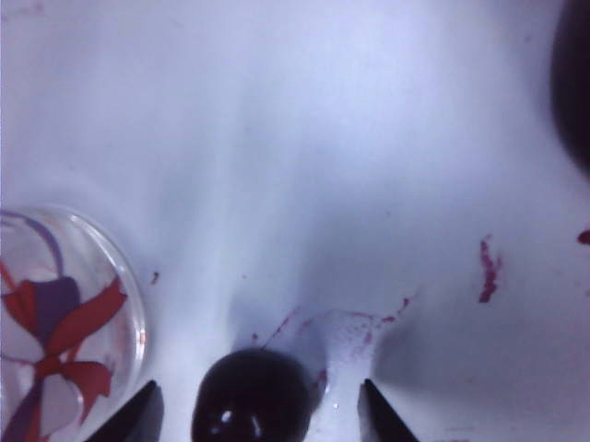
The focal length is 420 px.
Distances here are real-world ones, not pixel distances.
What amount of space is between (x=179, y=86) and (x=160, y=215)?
1.47 inches

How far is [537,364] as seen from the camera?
102 millimetres

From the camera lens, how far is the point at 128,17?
12.1cm

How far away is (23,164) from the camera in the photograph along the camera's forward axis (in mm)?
135

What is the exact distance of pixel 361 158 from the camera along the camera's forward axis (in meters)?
0.11

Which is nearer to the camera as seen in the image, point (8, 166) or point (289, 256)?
point (289, 256)

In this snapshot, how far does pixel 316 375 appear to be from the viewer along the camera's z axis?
11.7cm

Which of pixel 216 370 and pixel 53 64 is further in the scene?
pixel 53 64

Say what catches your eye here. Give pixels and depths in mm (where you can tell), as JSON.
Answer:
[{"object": "glass", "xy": [132, 293]}, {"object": "cherry", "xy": [251, 403], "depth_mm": 100}]

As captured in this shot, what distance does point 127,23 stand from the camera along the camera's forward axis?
12.1 cm

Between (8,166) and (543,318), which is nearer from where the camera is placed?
(543,318)

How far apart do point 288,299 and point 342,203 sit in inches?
1.22

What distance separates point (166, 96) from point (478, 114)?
0.08 m

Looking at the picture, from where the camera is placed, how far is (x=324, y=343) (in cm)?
11.5

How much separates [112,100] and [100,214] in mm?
34

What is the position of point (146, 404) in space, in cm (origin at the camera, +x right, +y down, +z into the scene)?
(-3.1, 3.7, 8.5)

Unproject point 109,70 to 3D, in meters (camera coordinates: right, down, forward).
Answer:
(-0.056, -0.044, 0.124)

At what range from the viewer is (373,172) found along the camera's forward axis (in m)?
0.11
